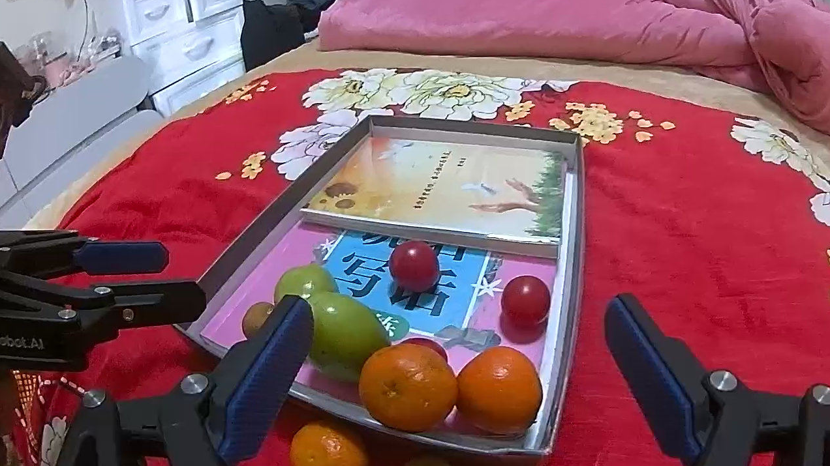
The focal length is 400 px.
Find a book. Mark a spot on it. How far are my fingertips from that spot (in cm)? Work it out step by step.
Where the fingertips would meet: at (465, 297), depth ≈ 12.9 cm
Book: at (474, 194), depth ≈ 32.3 cm
Forward = object depth − fingertip depth = 32.3 − 12.9 = 19.4 cm
Right of the fingertips ≈ 0.9 cm
Down from the fingertips ≈ -3.1 cm
Straight-line distance = √(forward² + right² + down²) = √(19.4² + 0.9² + (-3.1)²) = 19.7 cm
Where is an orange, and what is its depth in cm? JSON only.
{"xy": [409, 388], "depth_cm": 14.2}
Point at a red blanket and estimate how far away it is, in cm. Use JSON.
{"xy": [739, 242], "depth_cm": 25.1}
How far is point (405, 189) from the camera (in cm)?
33.2
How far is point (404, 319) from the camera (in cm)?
22.9
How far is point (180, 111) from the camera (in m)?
0.597
